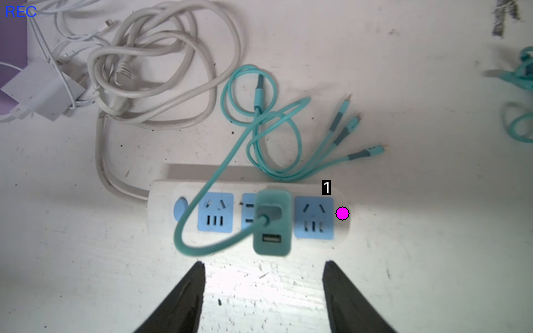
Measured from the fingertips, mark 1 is 10cm away.
